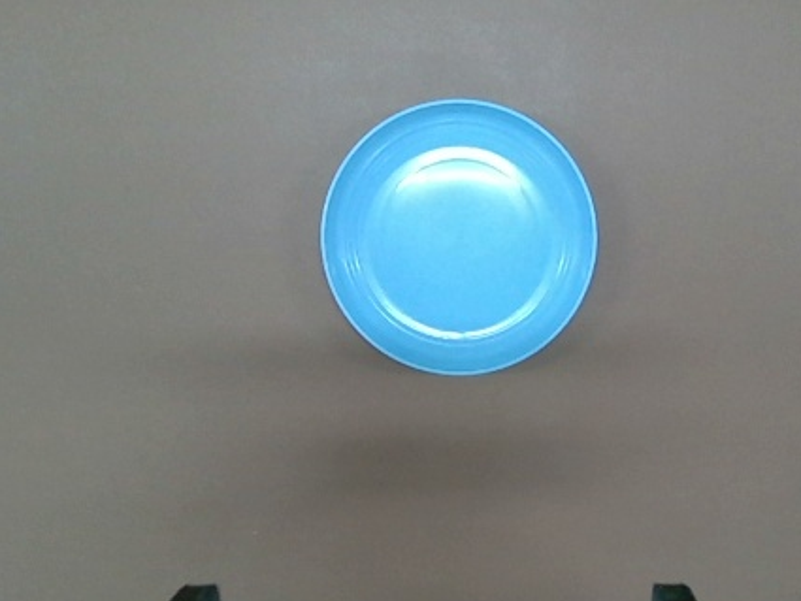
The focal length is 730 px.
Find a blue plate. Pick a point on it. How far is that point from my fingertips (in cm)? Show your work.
Where the fingertips would meet: at (438, 600), depth ~ 16.4 cm
Blue plate: at (462, 234), depth ~ 54.4 cm
Ahead = object depth - fingertip depth = 54.4 - 16.4 = 38.0 cm
Right of the fingertips ~ -0.6 cm
Down from the fingertips ~ -12.9 cm
Straight-line distance = sqrt(ahead**2 + right**2 + down**2) = sqrt(38.0**2 + (-0.6)**2 + (-12.9)**2) = 40.1 cm
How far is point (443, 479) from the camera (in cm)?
58.1
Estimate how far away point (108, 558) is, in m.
0.58
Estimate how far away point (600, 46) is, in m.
0.53
